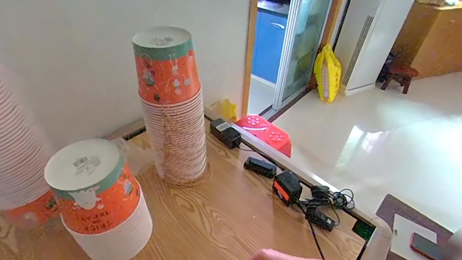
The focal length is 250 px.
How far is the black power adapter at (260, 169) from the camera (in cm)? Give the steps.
Endpoints: (245, 161), (276, 174)
True size: about 11.4 cm
Size in the image = sqrt((276 - 245)^2 + (174 - 161)^2) = 34 px
Distance from the camera = focal length * true size / size in the image = 250 * 11.4 / 34 = 83.8 cm
